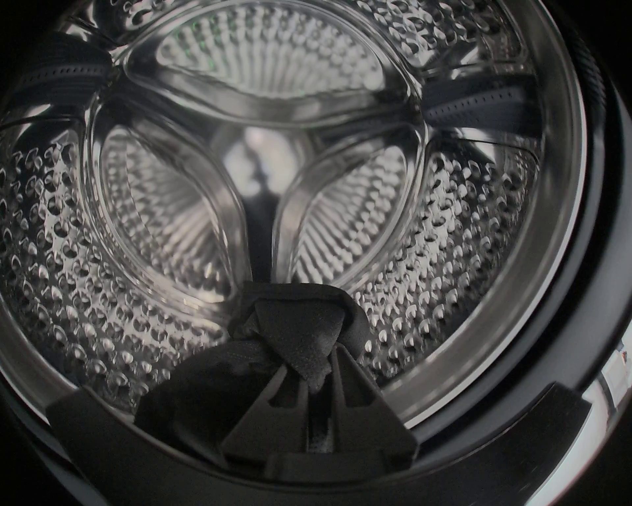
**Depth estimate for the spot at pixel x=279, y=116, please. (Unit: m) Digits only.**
0.143

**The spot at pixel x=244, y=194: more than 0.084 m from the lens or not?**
yes

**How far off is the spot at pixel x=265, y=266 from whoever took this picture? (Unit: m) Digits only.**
0.211

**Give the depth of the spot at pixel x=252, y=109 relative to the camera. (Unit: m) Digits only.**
0.131

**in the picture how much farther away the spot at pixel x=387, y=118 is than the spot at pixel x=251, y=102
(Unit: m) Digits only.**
0.036

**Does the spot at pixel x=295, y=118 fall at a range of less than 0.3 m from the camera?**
yes

